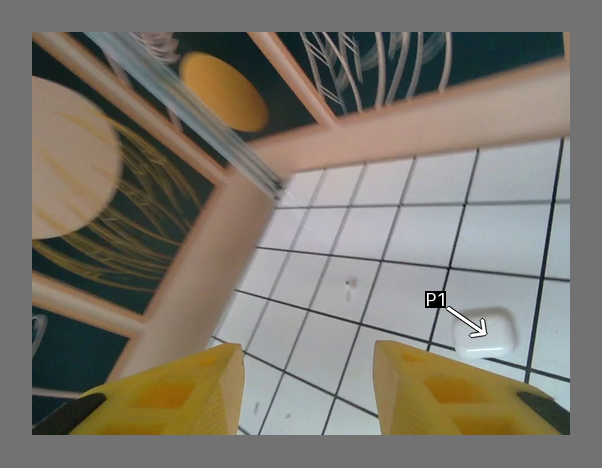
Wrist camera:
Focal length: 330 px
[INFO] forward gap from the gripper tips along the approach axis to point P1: 20.5 cm
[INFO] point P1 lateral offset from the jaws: right 19.6 cm
